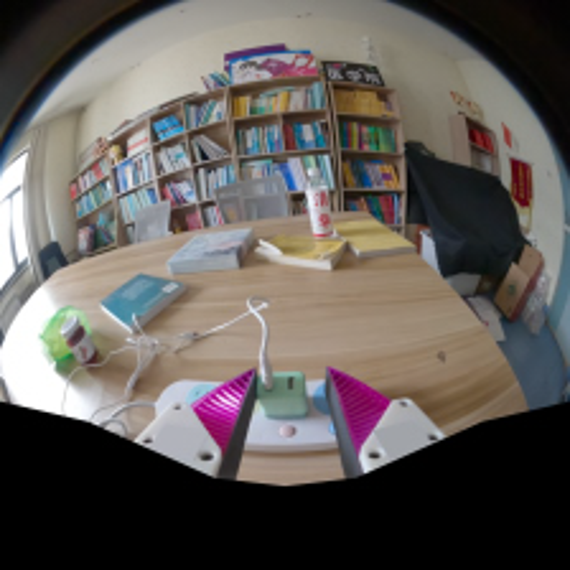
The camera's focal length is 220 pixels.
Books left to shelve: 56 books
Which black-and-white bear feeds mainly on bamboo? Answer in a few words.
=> The giant panda
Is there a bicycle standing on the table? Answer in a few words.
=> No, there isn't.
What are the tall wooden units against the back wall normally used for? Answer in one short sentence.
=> They are used for storing and displaying books.
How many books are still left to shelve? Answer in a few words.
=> 56 books
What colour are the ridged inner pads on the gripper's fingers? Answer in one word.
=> Magenta
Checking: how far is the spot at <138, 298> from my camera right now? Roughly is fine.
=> 44 centimeters
